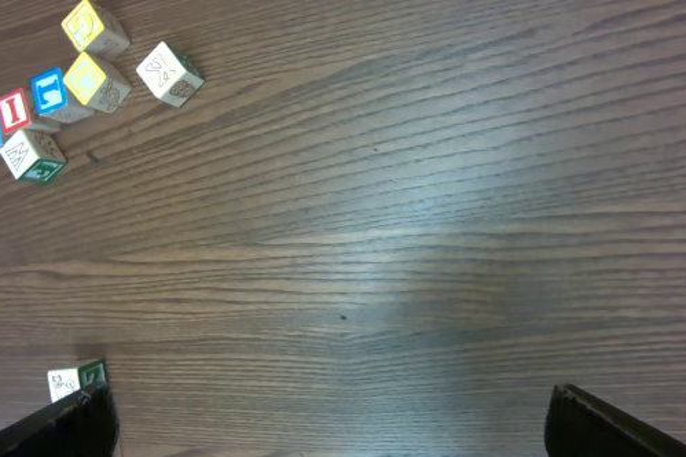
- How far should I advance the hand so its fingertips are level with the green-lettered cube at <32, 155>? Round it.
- approx. 11in
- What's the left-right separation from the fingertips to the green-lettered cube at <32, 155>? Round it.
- left: 9in
